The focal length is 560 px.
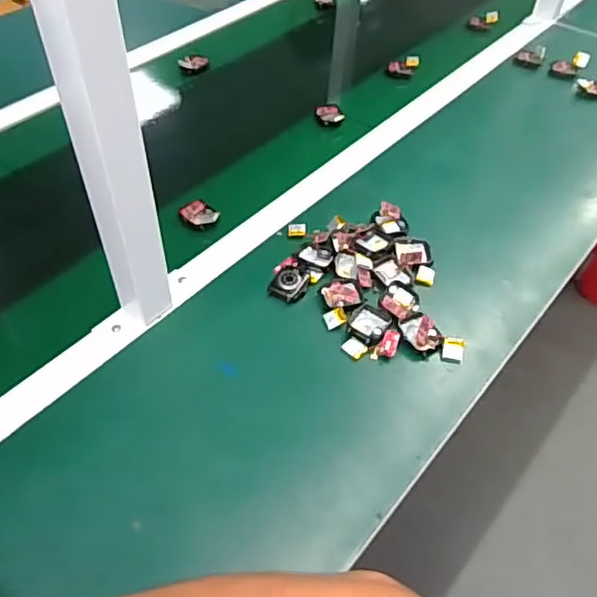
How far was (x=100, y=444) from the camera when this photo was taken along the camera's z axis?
1.502 feet

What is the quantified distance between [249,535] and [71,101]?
0.367 m

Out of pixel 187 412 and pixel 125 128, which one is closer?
pixel 125 128

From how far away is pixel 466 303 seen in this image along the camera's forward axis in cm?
60.7

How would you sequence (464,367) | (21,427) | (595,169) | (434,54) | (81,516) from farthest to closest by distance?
1. (434,54)
2. (595,169)
3. (464,367)
4. (21,427)
5. (81,516)

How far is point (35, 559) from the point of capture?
1.322 feet

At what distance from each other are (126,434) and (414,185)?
1.693 ft

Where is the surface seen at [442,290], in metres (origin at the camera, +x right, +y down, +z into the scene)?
(0.154, -0.006, 0.620)

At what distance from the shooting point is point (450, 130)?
0.874 m

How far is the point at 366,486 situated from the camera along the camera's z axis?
497 mm

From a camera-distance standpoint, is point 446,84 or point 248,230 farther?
point 446,84

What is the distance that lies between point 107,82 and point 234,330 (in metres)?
0.253

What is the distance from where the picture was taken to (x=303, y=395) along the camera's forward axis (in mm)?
531

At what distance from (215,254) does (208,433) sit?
0.234 m

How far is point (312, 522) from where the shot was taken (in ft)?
1.572

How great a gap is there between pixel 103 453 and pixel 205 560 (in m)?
0.123

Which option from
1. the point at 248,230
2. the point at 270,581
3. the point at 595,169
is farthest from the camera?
the point at 595,169

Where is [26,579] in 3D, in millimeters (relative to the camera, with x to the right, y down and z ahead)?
(-205, 212, 395)

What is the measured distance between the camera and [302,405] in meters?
0.525

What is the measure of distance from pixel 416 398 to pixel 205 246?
0.308m

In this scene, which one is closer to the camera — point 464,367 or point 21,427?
point 21,427

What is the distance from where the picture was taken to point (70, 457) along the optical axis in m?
0.449

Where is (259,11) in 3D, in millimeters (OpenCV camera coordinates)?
(-70, -491, 1036)
